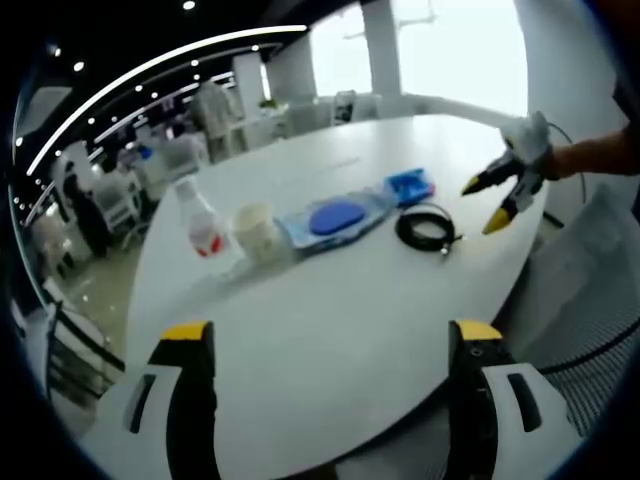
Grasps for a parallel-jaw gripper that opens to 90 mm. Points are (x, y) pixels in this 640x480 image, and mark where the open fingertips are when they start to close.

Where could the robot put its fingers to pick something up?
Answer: [[230, 243], [279, 222]]

